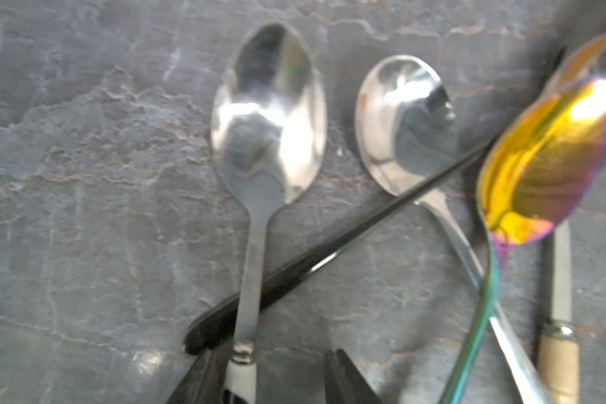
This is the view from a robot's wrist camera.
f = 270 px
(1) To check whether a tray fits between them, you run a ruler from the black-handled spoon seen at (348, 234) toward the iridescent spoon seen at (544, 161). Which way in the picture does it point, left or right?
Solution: right
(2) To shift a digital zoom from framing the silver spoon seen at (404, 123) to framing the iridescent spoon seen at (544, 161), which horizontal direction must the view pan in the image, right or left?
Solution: right
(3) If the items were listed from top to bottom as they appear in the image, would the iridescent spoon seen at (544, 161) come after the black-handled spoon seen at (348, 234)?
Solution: no
